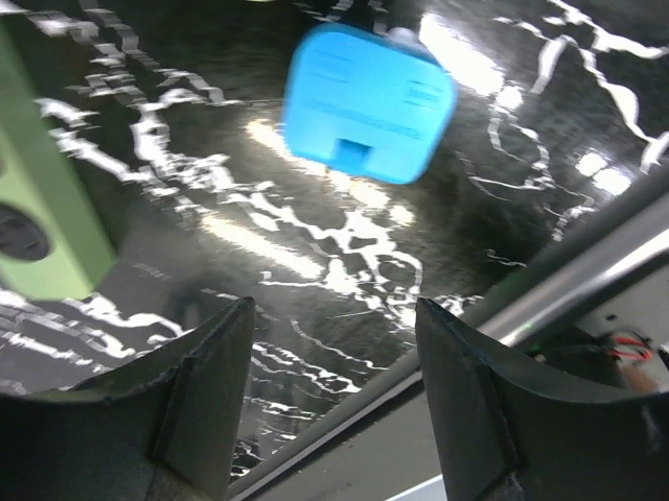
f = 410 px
The green power strip at column 56, row 255 lies to the gripper's left.
Counting only the direction the gripper points, the green power strip at column 56, row 255 is ahead of the jaw tips by 5.1 cm.
